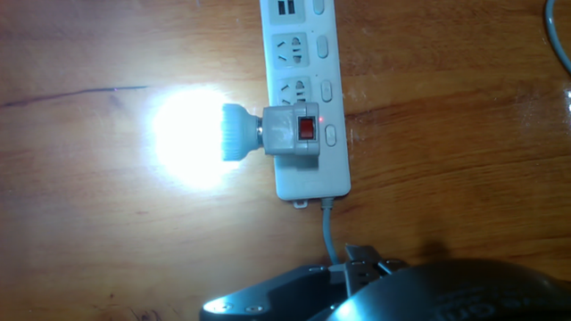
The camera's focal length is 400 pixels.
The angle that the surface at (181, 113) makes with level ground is 0°.
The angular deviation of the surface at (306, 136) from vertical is 86°.
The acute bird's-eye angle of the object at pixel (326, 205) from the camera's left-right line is 83°.
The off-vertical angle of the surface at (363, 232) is 90°.
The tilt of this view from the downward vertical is 4°.
